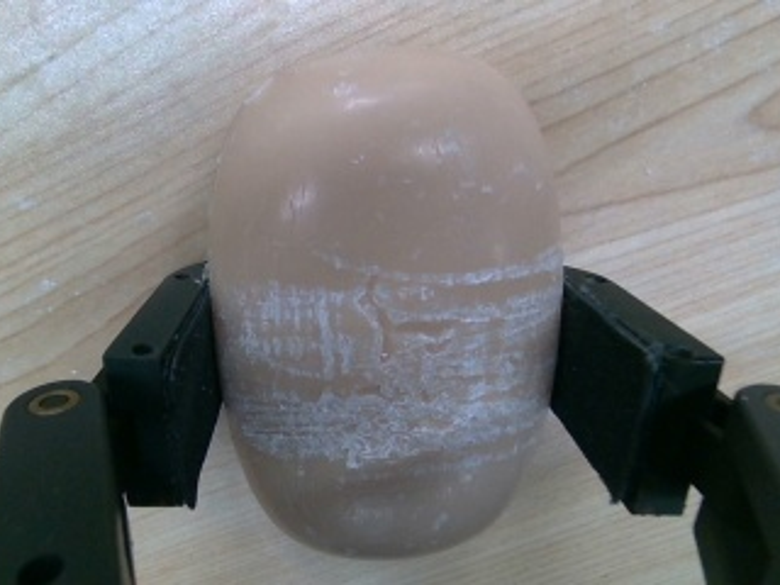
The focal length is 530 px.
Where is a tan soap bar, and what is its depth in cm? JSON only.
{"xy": [388, 257], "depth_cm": 6.5}
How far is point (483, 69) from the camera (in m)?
0.071
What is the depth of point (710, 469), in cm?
6.4
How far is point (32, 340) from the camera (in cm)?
10.4
